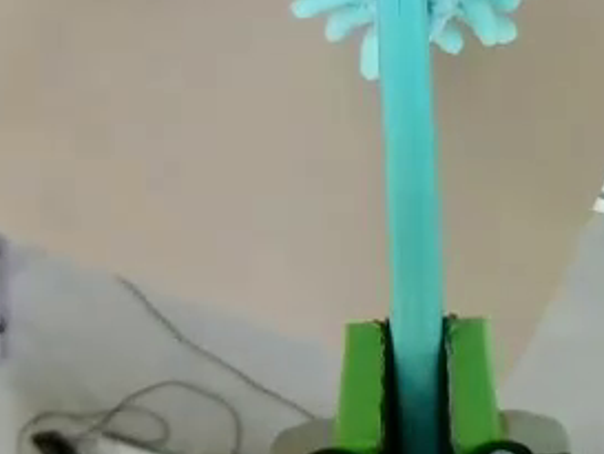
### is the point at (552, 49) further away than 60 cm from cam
no

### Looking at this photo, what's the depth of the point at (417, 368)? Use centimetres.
roughly 13.8 cm

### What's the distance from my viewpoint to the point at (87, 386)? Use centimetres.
roughly 192.3 cm

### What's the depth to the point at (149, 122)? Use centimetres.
roughly 48.8 cm

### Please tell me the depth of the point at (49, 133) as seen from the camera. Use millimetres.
roughly 506 mm

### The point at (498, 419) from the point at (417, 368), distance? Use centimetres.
roughly 2.2 cm

